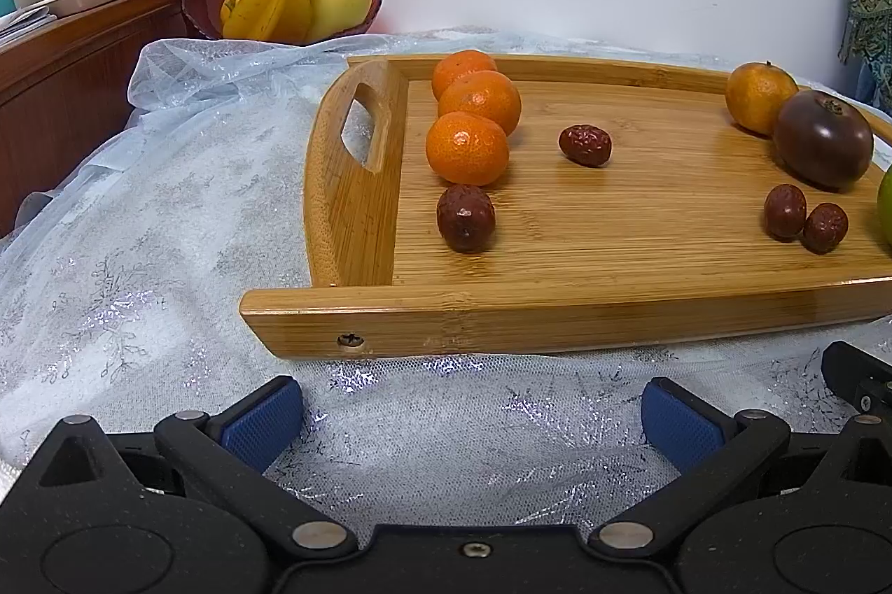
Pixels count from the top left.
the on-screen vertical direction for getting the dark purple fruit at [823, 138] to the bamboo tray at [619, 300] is down
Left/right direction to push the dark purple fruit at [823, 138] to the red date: left.
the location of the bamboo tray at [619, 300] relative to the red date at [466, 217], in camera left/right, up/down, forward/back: 45 millimeters right, 27 millimeters down and 37 millimeters back
